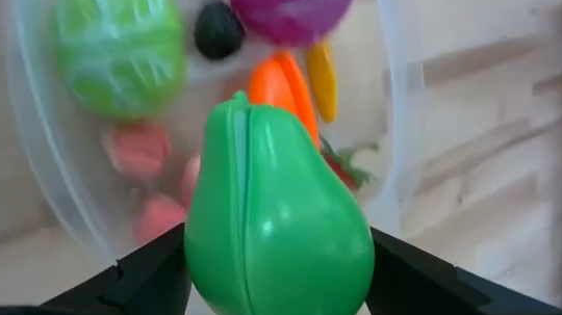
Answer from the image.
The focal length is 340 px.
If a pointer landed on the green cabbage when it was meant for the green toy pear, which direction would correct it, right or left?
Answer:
right
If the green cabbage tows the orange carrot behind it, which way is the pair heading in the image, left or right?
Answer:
left
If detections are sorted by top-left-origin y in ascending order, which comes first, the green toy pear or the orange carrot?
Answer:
the orange carrot
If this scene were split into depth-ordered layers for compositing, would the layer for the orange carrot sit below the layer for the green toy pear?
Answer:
yes
